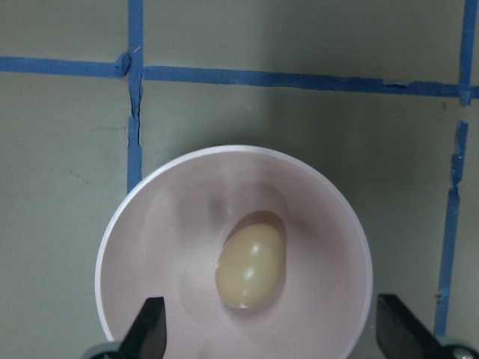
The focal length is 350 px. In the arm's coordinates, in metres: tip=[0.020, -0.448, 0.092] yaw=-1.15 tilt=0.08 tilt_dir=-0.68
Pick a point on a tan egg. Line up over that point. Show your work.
Tan egg: pixel (250, 271)
Going straight down, the gripper lands at: (254, 264)
Gap right in the image: about -0.003 m
Gap up in the image: about -0.004 m
Image right, in the arm's axes = (cos(yaw), sin(yaw)) = (cos(-1.15), sin(-1.15)) = (0.408, -0.913)
Image up, in the arm's axes = (-sin(yaw), cos(yaw)) = (0.913, 0.408)
Move = gap right * image right + gap up * image up = -0.003 * (0.408, -0.913) + (-0.004) * (0.913, 0.408) = (-0.005, 0.001) m
Target = tip + move = (0.020, -0.448) + (-0.005, 0.001) = (0.015, -0.447) m
Distance to move = sqrt((-0.005)^2 + 0.001^2) = 0.005 m
Lined up before the move (within 0.02 m)? 0.005 < 0.02, so yes
